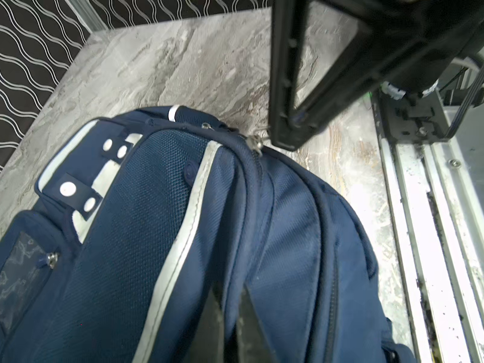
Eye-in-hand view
[request] wrist cam: the backpack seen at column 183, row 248 above or below the jaws' center line, how far
Use inches. Tell me briefly.
[reply] Jog 0.4 inches up.
[request] How far should the end effector advance along its axis to be level with the backpack? Use inches. Tell me briefly.
[reply] Estimated 0.5 inches.
[request] Give the horizontal offset in the image from the fingertips to the backpack. Use inches. Tell me briefly.
[reply] Looks like 1.0 inches left.
